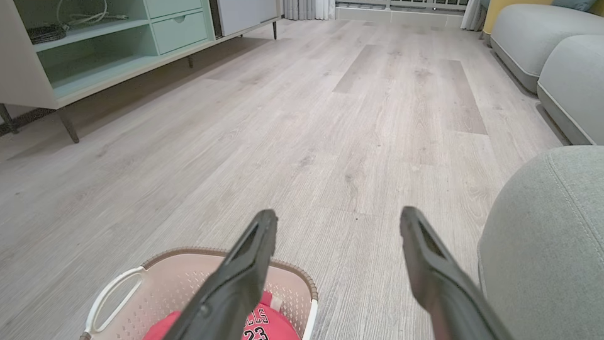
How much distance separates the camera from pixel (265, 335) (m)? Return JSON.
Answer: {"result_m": 0.502}
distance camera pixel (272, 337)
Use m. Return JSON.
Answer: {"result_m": 0.503}
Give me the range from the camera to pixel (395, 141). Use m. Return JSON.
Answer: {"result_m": 1.198}
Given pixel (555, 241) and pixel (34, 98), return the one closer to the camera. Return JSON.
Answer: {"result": "pixel (555, 241)"}
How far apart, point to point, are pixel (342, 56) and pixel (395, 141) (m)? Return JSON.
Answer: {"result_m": 1.371}
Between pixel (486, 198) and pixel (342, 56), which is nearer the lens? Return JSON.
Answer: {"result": "pixel (486, 198)"}
